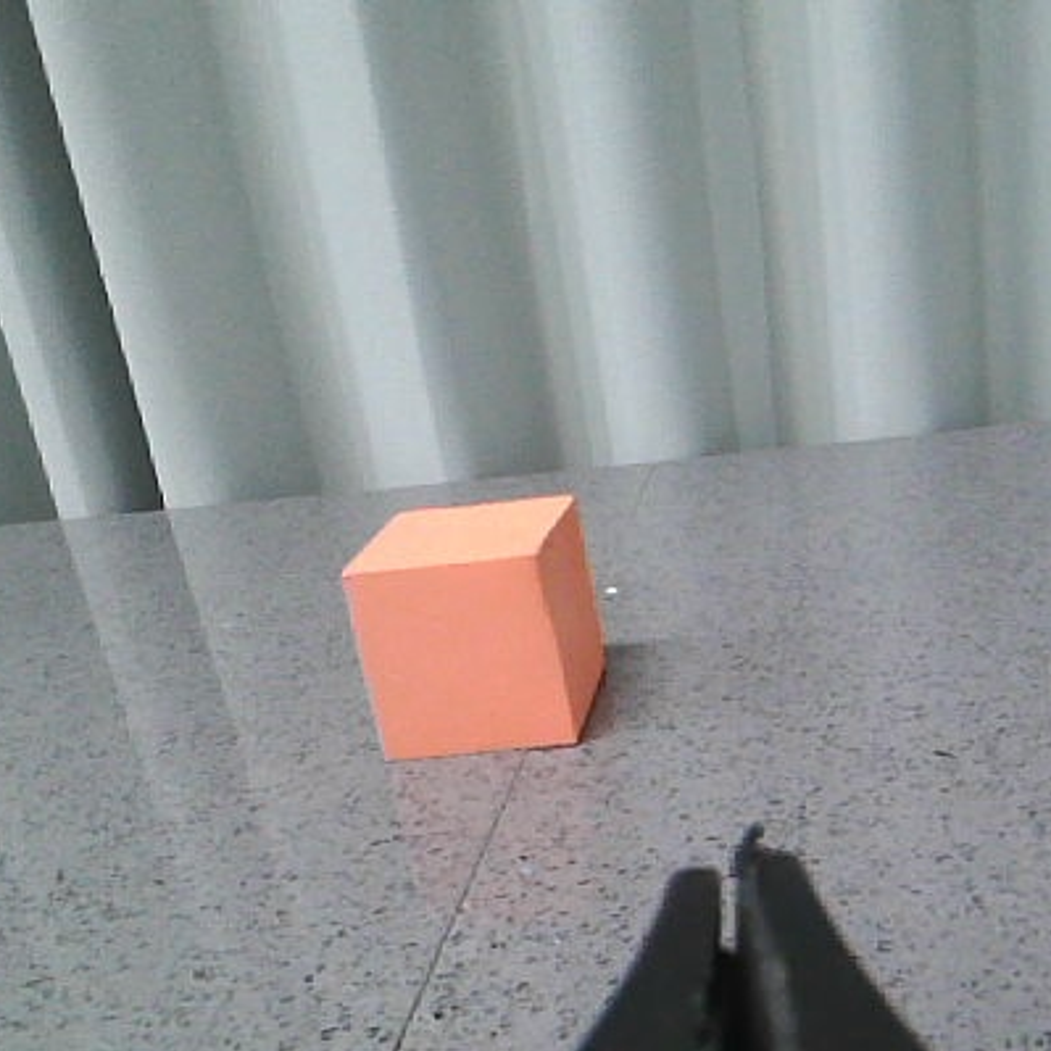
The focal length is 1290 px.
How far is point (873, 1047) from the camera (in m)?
0.08
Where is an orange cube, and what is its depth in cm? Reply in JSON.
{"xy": [478, 630], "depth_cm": 38.3}
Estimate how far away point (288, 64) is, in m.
0.66
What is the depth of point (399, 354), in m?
0.70
